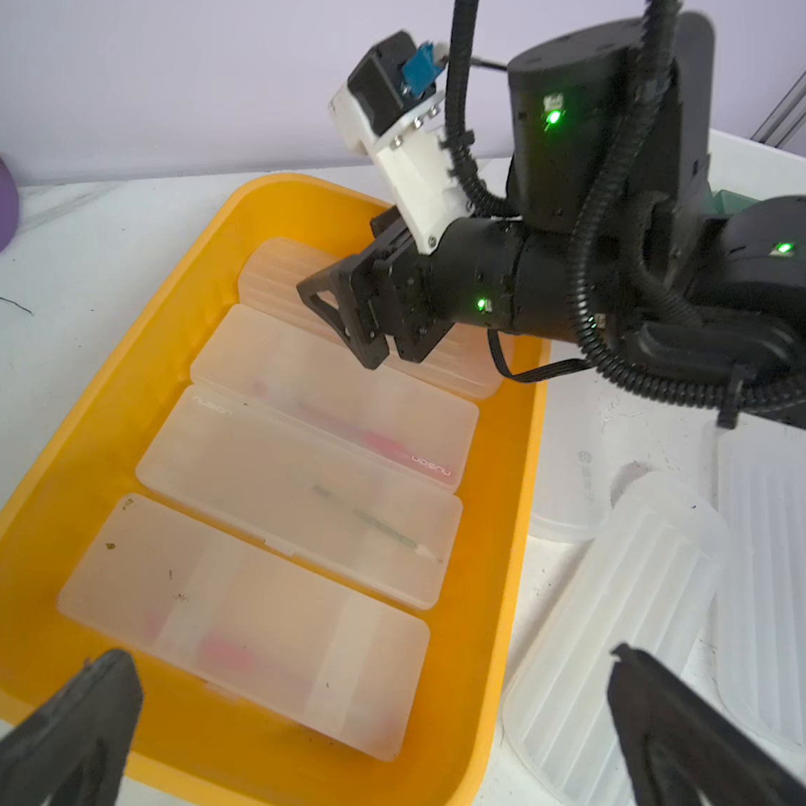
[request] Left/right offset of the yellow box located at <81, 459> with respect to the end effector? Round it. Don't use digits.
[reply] Left: sixteen centimetres
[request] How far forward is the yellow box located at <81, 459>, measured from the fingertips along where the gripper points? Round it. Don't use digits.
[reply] Sixteen centimetres
